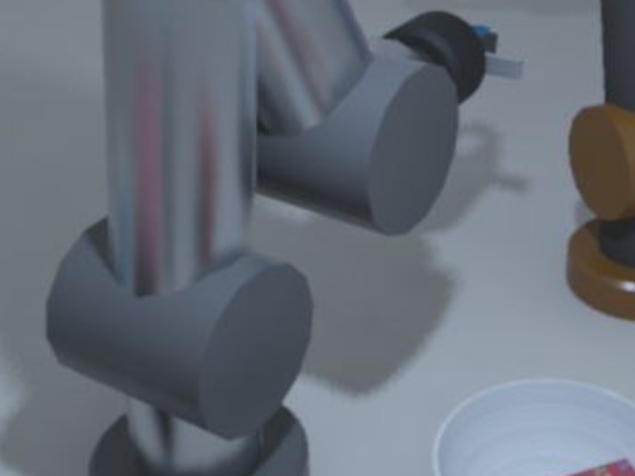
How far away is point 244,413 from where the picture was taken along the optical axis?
653mm

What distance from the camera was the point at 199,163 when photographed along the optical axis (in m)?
0.59

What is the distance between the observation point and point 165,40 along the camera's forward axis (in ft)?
1.85

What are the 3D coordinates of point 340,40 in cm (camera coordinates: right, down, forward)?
(1.2, -10.9, 61.9)

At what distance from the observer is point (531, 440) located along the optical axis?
743 millimetres

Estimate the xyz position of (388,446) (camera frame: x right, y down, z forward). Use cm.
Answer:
(4.9, 14.2, 77.4)

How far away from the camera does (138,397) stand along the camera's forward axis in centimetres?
65.2

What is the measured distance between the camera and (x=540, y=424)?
29.27 inches

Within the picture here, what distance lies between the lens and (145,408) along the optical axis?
2.190 ft

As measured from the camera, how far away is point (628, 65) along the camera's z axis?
81.0 centimetres

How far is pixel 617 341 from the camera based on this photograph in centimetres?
85.8
